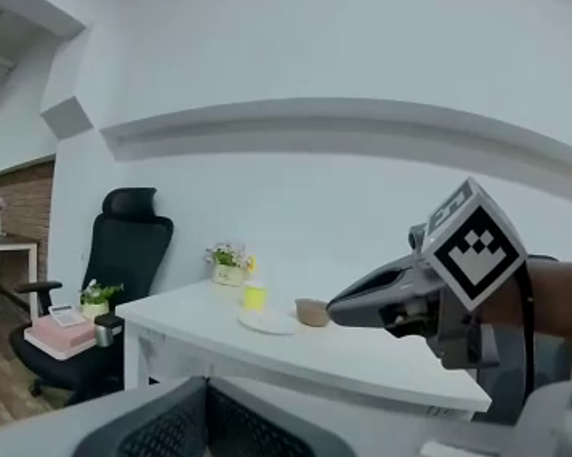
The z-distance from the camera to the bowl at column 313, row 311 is 60.9 cm.
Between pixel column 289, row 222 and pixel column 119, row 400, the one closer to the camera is pixel column 119, row 400.
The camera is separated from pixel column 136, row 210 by 100.5 cm.
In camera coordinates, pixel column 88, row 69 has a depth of 91.9 cm.
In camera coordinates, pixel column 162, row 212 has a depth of 110.8 cm.
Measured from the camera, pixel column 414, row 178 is 96.6 cm away.
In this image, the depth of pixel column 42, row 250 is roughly 130.7 cm.
